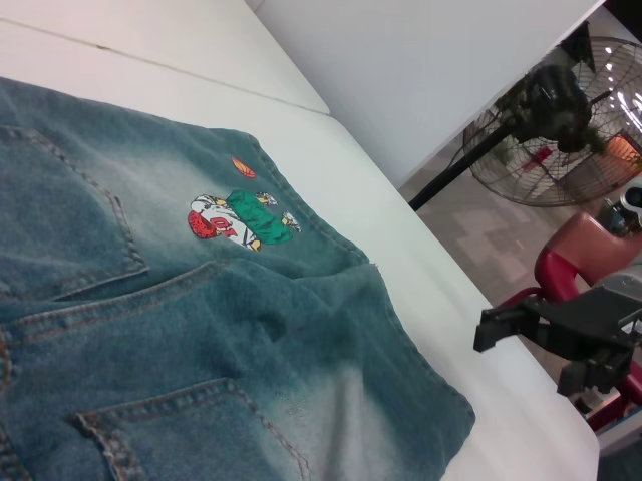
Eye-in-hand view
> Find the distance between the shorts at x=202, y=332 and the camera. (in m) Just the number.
0.329
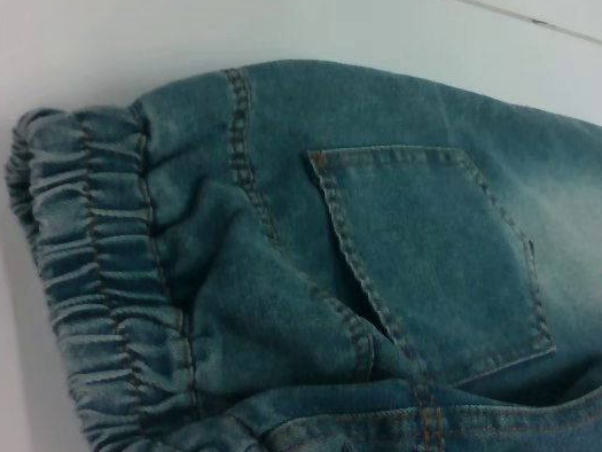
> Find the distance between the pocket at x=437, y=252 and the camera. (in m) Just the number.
0.327
